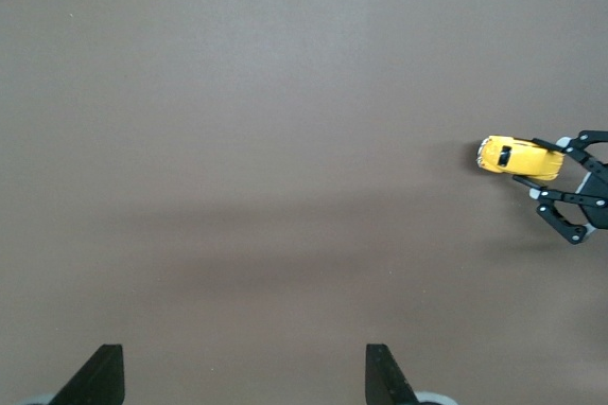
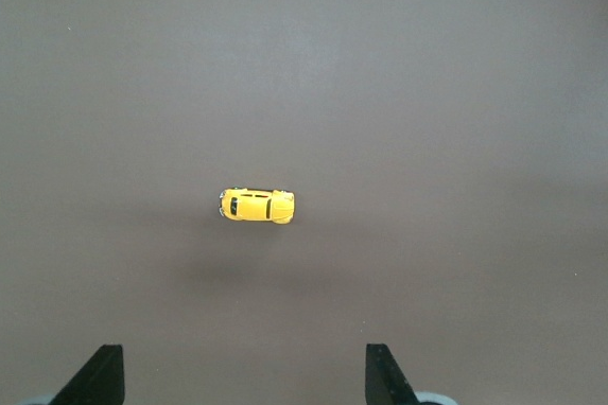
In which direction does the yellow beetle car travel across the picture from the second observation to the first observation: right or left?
Right.
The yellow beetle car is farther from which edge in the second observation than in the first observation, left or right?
Right.
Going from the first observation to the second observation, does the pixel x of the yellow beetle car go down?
Yes.
